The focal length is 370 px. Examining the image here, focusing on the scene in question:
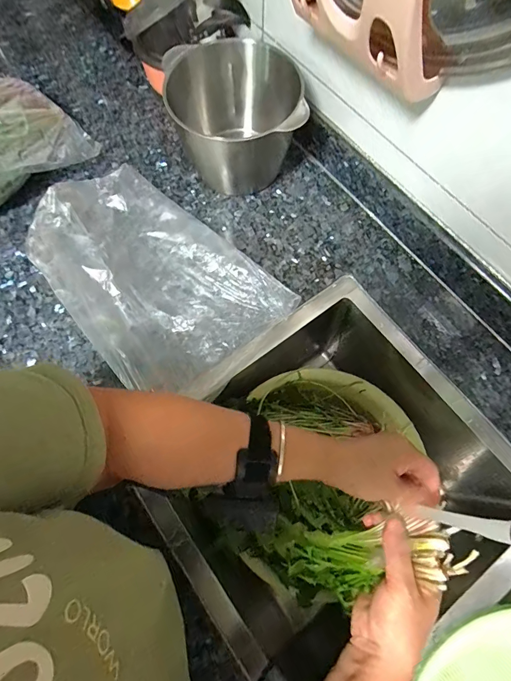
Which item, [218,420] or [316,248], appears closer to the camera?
[218,420]

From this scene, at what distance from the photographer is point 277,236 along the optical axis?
1.876ft

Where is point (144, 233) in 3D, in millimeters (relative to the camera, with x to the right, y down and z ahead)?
(-169, -162, 557)

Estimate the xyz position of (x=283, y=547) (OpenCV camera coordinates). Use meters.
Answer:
(0.034, 0.254, 0.451)

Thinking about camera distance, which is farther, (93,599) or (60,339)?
(60,339)

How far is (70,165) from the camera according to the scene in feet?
1.929

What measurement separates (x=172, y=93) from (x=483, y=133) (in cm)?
45.0

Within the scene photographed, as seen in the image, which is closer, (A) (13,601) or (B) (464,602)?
(A) (13,601)

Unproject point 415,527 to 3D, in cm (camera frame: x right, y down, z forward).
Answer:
(15.1, 17.7, 34.7)

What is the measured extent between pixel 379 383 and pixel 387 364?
5.0 centimetres

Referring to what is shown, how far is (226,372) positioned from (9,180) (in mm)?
433

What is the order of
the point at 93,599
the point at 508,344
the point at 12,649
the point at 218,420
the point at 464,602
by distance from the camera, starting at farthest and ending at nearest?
the point at 508,344
the point at 464,602
the point at 218,420
the point at 93,599
the point at 12,649

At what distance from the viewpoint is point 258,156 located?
555 mm

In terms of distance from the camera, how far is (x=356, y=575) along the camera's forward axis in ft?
1.267

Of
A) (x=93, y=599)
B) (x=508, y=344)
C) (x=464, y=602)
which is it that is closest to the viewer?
(x=93, y=599)

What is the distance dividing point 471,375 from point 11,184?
2.364ft

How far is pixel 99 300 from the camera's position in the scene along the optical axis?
50.6cm

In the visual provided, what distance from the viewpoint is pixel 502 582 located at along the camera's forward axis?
42.5 centimetres

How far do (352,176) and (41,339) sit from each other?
0.522 meters

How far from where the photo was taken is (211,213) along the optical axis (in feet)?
1.924

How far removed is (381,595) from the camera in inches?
12.71

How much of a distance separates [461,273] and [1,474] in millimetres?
548

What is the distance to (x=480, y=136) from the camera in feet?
1.572
